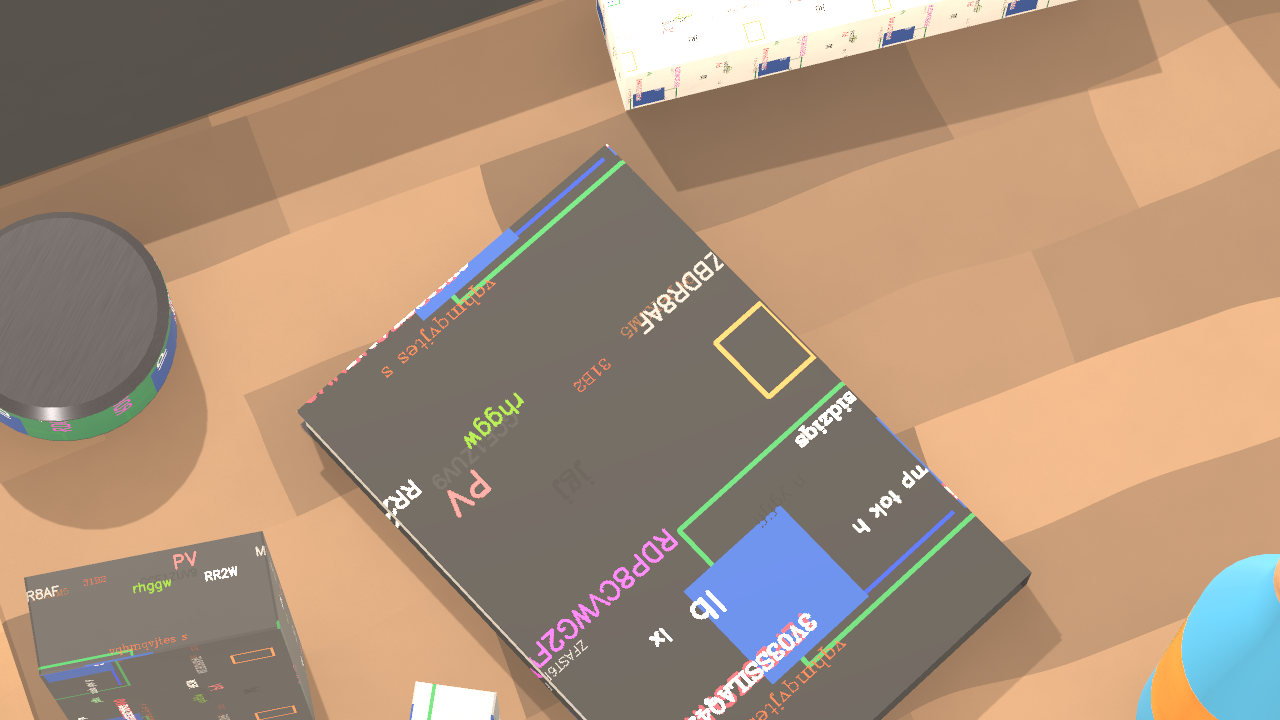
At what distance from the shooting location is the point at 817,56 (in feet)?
4.780

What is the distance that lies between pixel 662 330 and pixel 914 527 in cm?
12.4

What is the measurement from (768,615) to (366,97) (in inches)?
10.64

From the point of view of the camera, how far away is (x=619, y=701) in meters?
1.364

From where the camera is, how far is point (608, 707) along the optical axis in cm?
136.4

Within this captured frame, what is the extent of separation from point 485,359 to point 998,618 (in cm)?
22.1

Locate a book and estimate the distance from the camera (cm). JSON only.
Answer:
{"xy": [657, 477], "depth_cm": 139.2}

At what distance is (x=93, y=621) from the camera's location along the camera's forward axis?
1.219 m

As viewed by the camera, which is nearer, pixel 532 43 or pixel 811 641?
pixel 811 641

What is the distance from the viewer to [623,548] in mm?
1383

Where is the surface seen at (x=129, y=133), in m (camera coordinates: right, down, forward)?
(-0.249, -0.111, 1.775)

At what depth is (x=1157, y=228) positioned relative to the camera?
1445mm

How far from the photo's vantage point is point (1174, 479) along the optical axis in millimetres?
1413

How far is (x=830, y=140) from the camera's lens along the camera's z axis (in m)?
1.455

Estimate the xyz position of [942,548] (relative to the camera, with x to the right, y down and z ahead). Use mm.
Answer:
(115, 72, 1384)

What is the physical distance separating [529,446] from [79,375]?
0.570 ft
